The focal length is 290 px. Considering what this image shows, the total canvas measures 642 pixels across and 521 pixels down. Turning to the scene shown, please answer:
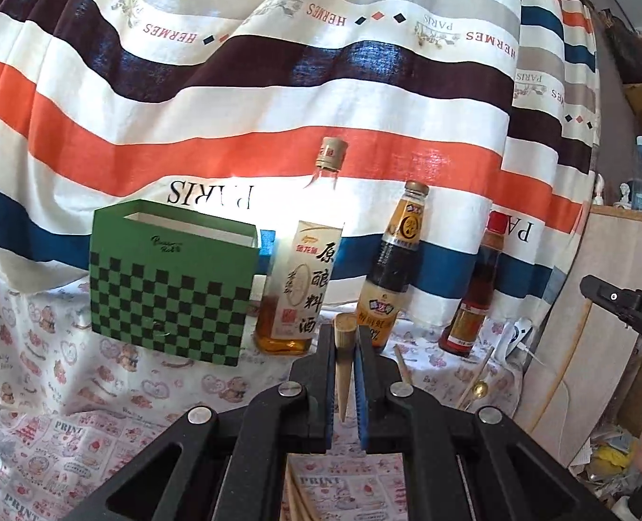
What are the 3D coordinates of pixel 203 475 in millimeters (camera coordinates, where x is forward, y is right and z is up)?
(48, -27, -48)

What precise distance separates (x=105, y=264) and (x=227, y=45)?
0.256 m

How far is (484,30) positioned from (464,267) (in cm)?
35.2

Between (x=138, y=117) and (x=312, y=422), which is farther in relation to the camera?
(x=138, y=117)

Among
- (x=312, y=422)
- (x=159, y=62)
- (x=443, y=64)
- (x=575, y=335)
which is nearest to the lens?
(x=312, y=422)

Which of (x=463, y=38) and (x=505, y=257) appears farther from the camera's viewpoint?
(x=505, y=257)

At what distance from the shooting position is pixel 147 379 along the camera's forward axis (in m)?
0.272

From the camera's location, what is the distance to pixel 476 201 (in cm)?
32.2

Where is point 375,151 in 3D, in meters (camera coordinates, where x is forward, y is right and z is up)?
(0.341, 0.067, 0.137)

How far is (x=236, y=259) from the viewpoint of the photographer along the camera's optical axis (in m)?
0.253

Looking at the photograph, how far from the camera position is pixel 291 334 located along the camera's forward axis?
0.327 m

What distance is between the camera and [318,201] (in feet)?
1.004

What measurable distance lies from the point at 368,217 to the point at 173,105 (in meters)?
0.278

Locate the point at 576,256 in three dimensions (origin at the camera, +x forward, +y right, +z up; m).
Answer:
(0.377, 0.462, 0.006)

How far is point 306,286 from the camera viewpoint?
317mm

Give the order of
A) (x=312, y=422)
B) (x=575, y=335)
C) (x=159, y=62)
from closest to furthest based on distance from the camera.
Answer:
(x=312, y=422) < (x=159, y=62) < (x=575, y=335)

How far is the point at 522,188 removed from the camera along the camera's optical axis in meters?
0.389

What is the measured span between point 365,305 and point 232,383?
7.71 inches

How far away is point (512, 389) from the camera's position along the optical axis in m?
0.433

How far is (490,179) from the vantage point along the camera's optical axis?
1.044ft

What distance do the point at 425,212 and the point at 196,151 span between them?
304 millimetres

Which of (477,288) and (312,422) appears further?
(477,288)

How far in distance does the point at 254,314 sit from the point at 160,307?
5.64 inches
